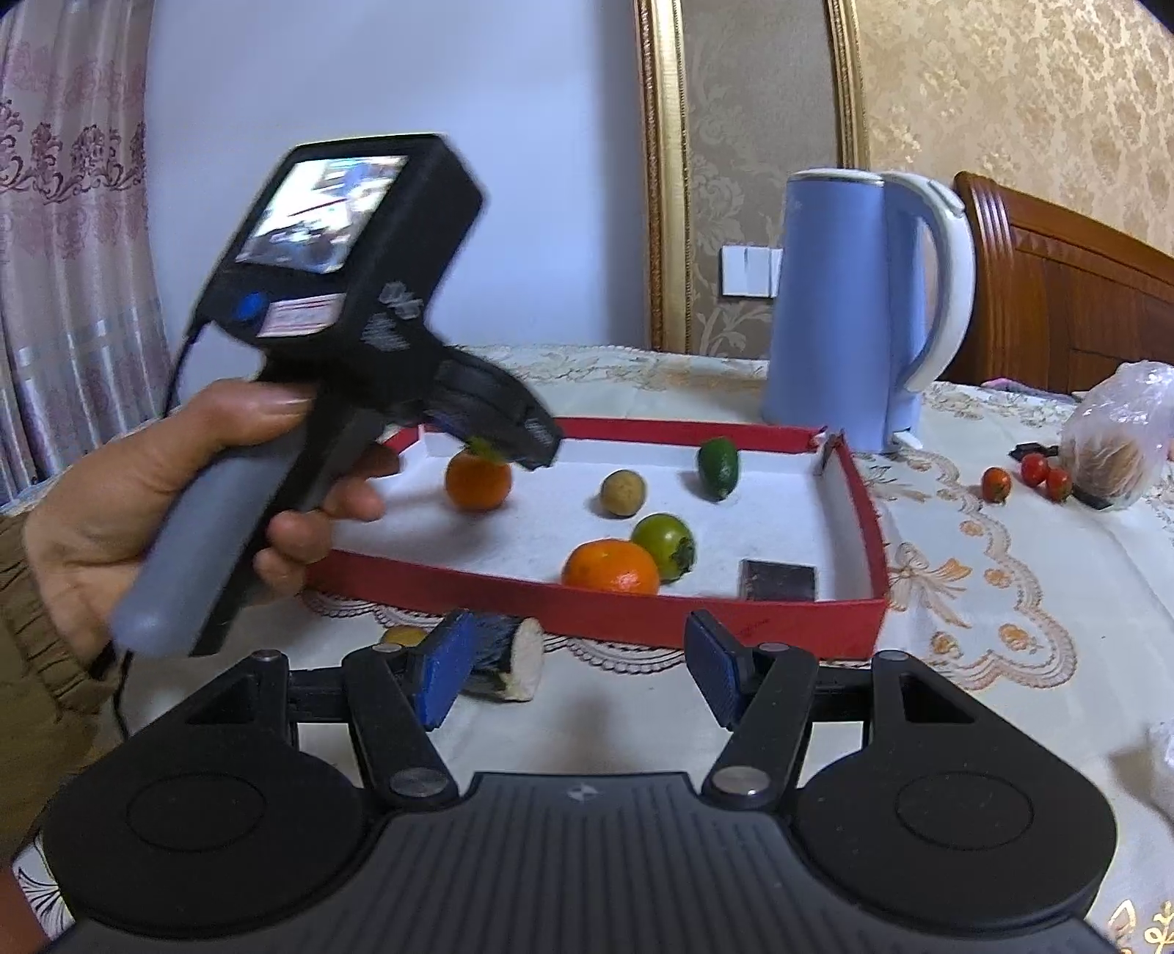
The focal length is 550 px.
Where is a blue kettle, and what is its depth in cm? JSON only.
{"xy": [853, 346], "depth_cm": 38.8}
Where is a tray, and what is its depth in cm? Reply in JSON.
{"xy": [385, 564], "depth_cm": 25.2}
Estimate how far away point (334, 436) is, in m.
0.17
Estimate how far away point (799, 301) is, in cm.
41.1
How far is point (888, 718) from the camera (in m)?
0.06
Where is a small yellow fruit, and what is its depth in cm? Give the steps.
Pixel: (621, 494)
Edges: (599, 493), (646, 493)
Apparent span = 646 - 599 = 47 px
Physical span ≈ 2.8 cm
Distance from the camera = focal length × physical span / apparent span = 550 × 2.8 / 47 = 32.8 cm
